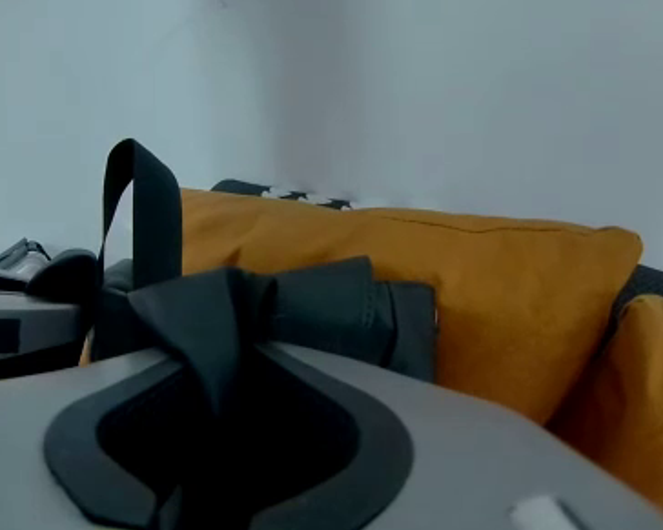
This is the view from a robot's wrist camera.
From point [301, 137], how far is point [190, 17], in cm? No need to be exact. -> Straight line: 26 centimetres.
Is point [295, 35] more than 16 centimetres from where the picture was taken? -> Yep.
Tell me how far it is between point [408, 0] and point [22, 299]. Measure in cm. No need to be exact. -> The distance is about 35 centimetres.
